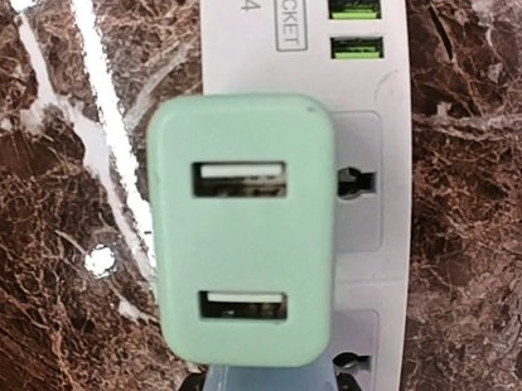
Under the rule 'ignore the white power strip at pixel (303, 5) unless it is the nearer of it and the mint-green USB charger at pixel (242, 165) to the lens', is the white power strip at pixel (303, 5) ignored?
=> yes
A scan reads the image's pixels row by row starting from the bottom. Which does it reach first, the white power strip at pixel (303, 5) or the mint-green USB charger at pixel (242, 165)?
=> the mint-green USB charger
